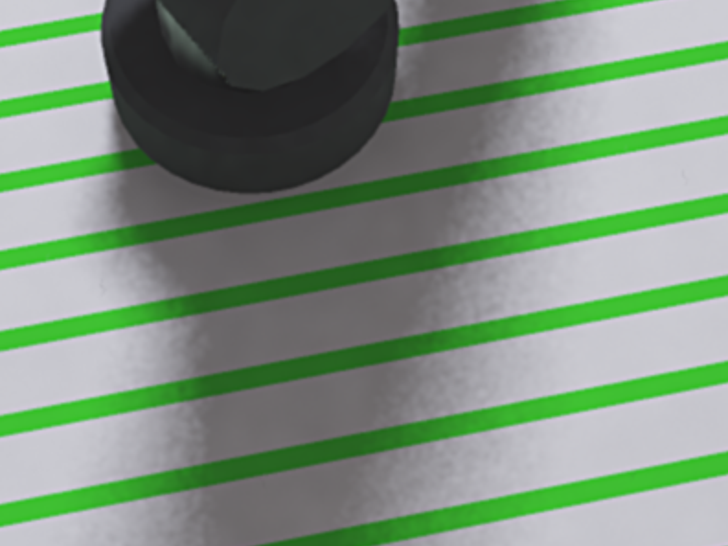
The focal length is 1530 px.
Query: How far is point (374, 74) away from point (583, 386)?
A: 46.4 cm B: 12.3 cm C: 6.3 cm D: 23.9 cm
Result: B
Query: What distance is point (309, 282) from the camera at?
A: 75.0 cm B: 51.0 cm
Result: B
Query: How far is point (309, 282) located from point (346, 70)?
A: 0.9 cm B: 1.8 cm C: 3.6 cm D: 7.1 cm
Result: D
Query: Are the camera and point (421, 504) separated by more than 120 cm?
A: No B: Yes
Result: A
Query: please estimate depth for point (243, 111)
A: 49.7 cm B: 28.6 cm C: 86.4 cm
Result: A
Query: Tell me the distance between the camera and point (346, 70).
A: 50.4 cm B: 235.7 cm C: 109.0 cm D: 509.6 cm
Result: A
